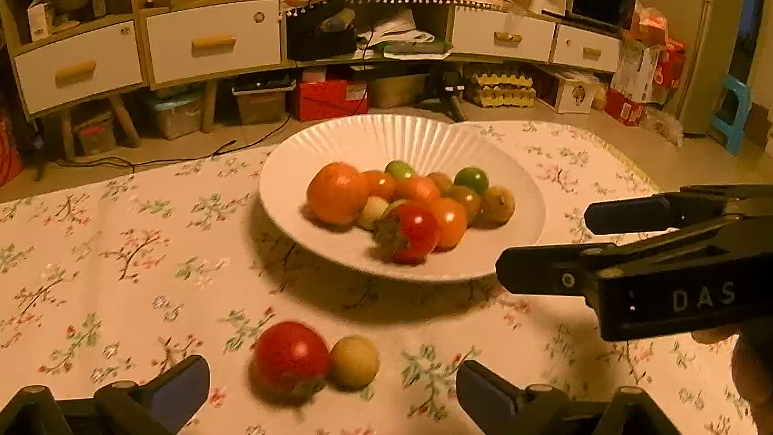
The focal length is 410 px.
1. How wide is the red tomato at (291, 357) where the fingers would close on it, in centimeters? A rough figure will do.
around 4 centimeters
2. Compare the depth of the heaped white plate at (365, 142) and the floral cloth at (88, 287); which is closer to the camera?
the floral cloth
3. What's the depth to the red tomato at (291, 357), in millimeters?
around 196 millimeters
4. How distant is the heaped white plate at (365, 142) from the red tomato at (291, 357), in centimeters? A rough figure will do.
around 23 centimeters
